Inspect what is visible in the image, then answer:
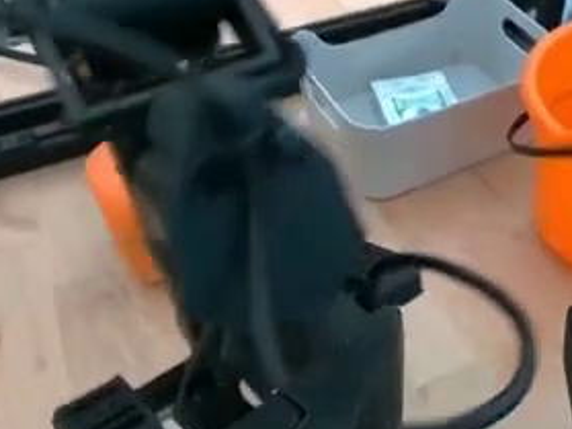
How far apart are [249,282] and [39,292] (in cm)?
32.2

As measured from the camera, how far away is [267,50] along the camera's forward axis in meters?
0.25

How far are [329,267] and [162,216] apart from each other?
5.3 centimetres

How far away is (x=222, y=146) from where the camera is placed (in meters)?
0.20

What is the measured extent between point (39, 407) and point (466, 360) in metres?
0.26

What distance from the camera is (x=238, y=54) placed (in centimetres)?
25.0

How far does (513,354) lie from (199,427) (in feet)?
0.72

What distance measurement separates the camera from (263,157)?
0.20m

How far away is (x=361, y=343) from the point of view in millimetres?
88

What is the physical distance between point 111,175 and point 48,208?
12.5cm

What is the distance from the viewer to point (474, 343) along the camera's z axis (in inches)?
16.53

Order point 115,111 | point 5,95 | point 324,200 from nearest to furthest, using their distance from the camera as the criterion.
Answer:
point 324,200, point 115,111, point 5,95

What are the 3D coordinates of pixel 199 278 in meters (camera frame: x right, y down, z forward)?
(-0.024, 0.019, 0.204)

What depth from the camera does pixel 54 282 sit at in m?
0.50

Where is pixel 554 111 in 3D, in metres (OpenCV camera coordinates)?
(0.189, -0.073, 0.443)

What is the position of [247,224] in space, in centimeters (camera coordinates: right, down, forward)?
(-1.1, 0.3, 20.7)

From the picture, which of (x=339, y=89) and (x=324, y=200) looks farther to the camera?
(x=339, y=89)

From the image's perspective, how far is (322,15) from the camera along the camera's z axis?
26.90 inches

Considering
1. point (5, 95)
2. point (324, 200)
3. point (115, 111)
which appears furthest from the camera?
point (5, 95)

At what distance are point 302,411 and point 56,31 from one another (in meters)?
0.20

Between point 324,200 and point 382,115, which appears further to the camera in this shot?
point 382,115

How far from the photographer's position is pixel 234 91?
0.20 meters

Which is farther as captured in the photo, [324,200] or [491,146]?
[491,146]
